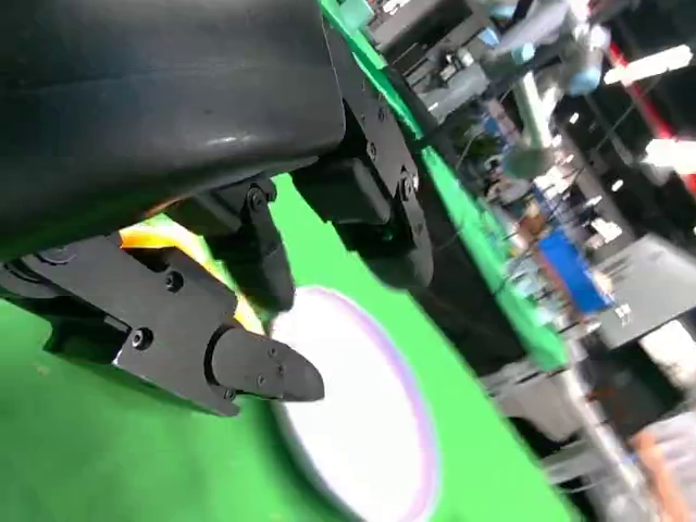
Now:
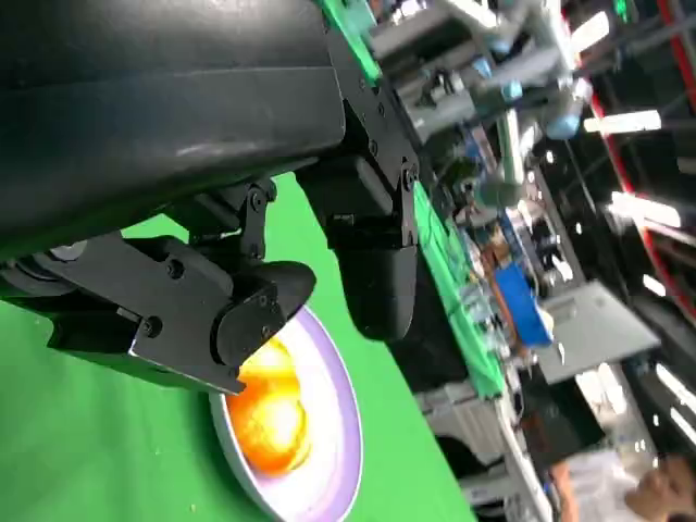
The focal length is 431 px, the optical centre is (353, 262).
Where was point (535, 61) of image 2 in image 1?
[542, 20]
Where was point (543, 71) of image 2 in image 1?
[553, 28]
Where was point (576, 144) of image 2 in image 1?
[599, 98]
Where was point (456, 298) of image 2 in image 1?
[500, 275]
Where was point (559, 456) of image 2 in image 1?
[639, 424]
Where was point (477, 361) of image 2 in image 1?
[534, 336]
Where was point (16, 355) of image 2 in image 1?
[79, 386]
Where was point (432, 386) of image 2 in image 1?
[491, 369]
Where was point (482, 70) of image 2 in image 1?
[489, 40]
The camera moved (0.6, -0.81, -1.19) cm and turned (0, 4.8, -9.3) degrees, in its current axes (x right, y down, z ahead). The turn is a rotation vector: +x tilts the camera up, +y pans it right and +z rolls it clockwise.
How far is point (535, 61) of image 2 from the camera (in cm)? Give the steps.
Match in image 1: (542, 20)
Lens distortion: small
Corrected for the turn = (542, 20) rotated by (0, -4.8, 9.3) degrees = (535, 58)
Shift in y = 58 − 61 = -3 px, too small to triangulate
Depth by eye ≈ 165.7 cm
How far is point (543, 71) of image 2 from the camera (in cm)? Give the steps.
Match in image 1: (553, 28)
Lens distortion: small
Corrected for the turn = (553, 28) rotated by (0, -4.8, 9.3) degrees = (544, 68)
Shift in y = 68 − 71 = -3 px, too small to triangulate
Depth by eye ≈ 167.5 cm
